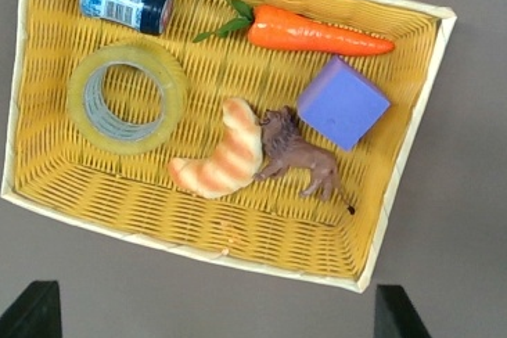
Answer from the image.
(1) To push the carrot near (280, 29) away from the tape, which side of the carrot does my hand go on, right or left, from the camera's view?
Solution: left
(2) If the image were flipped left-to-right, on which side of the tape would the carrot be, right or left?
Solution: left
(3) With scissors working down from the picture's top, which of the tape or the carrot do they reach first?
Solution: the carrot
